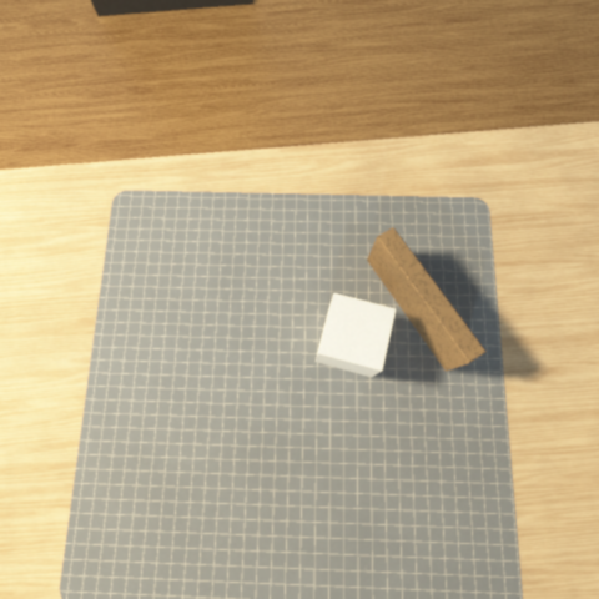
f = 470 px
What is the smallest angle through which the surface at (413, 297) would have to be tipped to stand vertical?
1 degree
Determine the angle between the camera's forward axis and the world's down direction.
15 degrees
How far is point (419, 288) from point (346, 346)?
2.7 inches
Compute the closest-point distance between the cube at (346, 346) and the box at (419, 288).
0.7 inches
